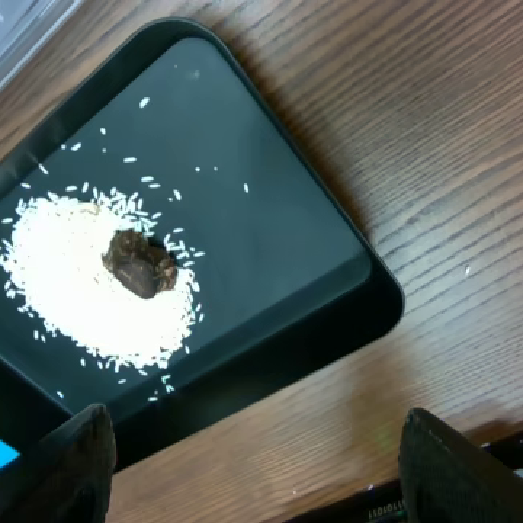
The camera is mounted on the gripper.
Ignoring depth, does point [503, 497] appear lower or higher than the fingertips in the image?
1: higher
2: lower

2: lower

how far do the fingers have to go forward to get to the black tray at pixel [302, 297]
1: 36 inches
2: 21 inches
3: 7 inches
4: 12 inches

3: 7 inches

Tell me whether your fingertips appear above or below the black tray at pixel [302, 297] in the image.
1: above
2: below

2: below

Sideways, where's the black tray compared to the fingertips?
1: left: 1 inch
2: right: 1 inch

2: right: 1 inch

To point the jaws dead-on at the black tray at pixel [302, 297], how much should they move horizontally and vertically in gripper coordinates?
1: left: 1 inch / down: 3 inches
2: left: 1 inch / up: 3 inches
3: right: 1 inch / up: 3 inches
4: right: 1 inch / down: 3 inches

4: right: 1 inch / down: 3 inches

